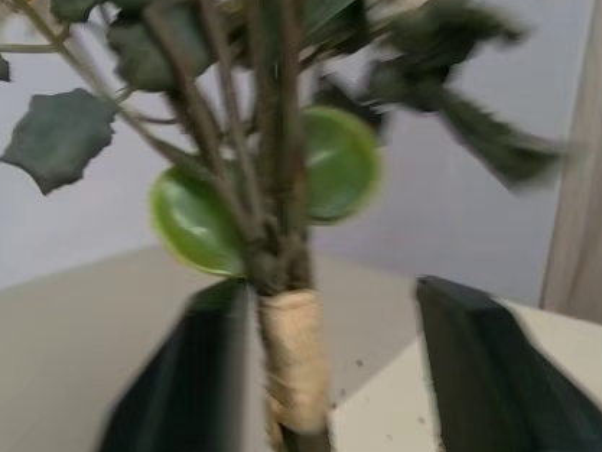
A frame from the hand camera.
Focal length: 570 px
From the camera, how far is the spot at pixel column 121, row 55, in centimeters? 10.8 centimeters.
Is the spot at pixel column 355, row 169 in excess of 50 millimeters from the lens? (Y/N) Y.
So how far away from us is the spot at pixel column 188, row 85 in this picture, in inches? 4.2 inches.
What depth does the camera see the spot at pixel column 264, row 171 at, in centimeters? 10.9 centimeters.
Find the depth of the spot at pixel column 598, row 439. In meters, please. 0.067 meters.
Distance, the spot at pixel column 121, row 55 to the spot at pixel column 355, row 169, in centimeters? 5.1 centimeters.
